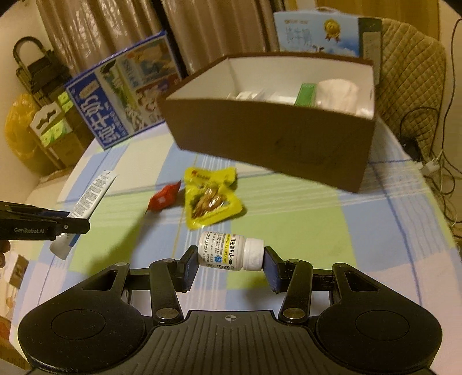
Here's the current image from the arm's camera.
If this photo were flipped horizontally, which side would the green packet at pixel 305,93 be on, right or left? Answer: Left.
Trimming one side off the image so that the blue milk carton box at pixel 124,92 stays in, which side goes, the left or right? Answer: Right.
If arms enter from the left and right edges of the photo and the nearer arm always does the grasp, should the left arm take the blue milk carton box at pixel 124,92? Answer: Yes.
